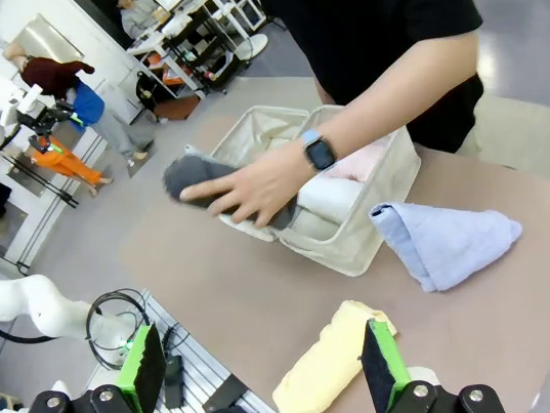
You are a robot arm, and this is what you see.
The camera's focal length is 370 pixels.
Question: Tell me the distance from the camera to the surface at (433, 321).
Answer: Around 563 mm.

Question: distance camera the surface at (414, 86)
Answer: The depth is 458 mm.

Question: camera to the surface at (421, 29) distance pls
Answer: Its depth is about 455 mm.

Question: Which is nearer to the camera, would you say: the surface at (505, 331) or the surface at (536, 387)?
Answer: The surface at (536, 387) is closest.

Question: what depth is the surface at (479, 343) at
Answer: It's about 491 mm away.

